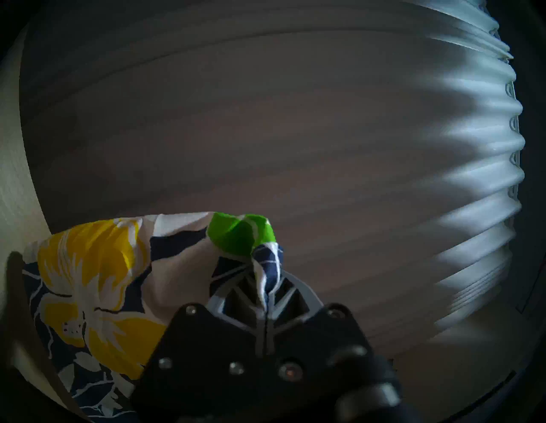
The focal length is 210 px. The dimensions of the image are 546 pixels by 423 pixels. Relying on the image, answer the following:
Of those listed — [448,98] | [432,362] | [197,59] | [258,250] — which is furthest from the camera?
[432,362]

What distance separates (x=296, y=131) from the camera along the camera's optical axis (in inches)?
28.20

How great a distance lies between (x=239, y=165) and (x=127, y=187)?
40.5 centimetres

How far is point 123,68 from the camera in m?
0.57

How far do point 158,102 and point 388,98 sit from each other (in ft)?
2.72

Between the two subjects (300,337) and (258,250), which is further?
(258,250)

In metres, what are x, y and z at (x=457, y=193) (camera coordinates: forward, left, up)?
(0.916, -0.960, 0.084)

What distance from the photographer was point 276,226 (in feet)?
2.62

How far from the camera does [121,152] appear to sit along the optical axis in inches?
25.70

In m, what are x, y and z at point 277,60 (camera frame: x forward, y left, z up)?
(0.640, -0.031, 0.495)

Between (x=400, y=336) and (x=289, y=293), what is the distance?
151.6 centimetres

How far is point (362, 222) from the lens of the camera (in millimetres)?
851

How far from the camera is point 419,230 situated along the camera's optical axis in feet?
3.03

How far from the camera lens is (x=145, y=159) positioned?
673 millimetres

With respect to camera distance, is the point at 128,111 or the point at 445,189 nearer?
the point at 128,111

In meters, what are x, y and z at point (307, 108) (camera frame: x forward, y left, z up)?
(0.700, -0.137, 0.352)

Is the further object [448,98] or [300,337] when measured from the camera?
[448,98]

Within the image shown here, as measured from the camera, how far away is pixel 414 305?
1070 millimetres

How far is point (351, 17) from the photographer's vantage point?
61.3cm

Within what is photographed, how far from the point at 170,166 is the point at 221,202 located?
21.2cm

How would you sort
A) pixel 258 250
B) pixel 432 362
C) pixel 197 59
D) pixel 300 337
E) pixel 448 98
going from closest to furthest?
pixel 300 337
pixel 258 250
pixel 197 59
pixel 448 98
pixel 432 362

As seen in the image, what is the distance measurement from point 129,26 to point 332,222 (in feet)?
3.34

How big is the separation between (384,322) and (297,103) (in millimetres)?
1189
